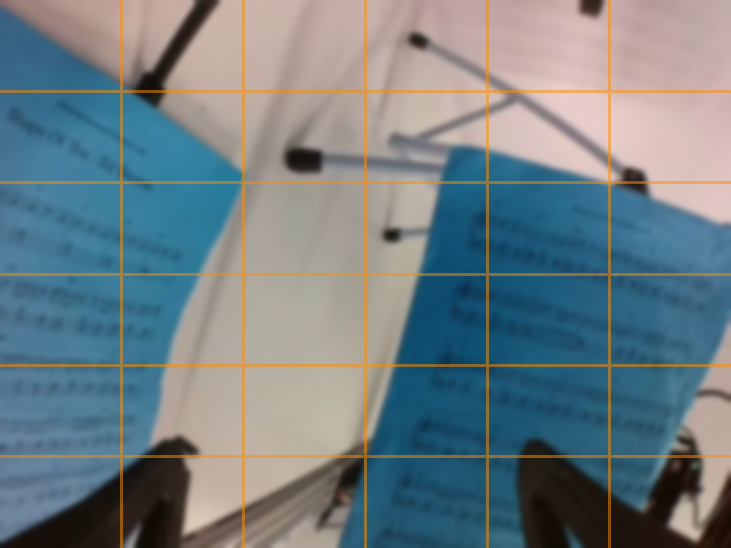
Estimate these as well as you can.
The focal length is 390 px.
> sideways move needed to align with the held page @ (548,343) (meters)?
right: 0.102
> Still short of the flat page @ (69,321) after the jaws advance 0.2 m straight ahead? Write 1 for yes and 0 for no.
0
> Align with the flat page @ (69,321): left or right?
left
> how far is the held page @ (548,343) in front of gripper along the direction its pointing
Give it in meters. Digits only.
0.088
